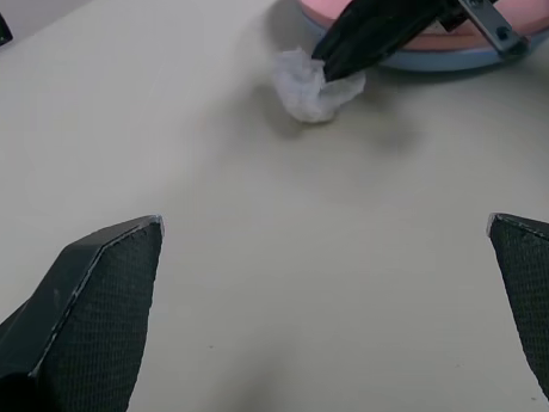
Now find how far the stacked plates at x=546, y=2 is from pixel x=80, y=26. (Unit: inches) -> It comes to 14.6 inches.
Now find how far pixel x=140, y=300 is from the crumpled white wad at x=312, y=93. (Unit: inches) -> It comes to 7.8 inches.
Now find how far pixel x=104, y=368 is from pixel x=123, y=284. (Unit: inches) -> It comes to 0.6 inches.
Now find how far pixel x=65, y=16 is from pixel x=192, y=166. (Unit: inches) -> It comes to 10.9 inches.
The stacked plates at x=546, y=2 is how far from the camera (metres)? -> 0.297 metres, roughly.
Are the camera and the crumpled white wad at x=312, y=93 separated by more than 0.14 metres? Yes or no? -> yes
